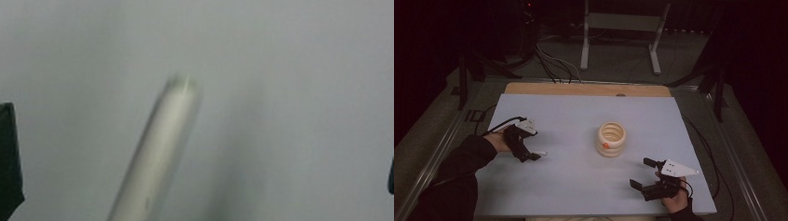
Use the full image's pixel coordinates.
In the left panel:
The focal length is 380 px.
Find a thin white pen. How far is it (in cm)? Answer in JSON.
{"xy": [142, 197], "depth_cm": 15.5}
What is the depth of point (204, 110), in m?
0.164
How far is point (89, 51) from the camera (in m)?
0.169
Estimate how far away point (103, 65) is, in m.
0.167
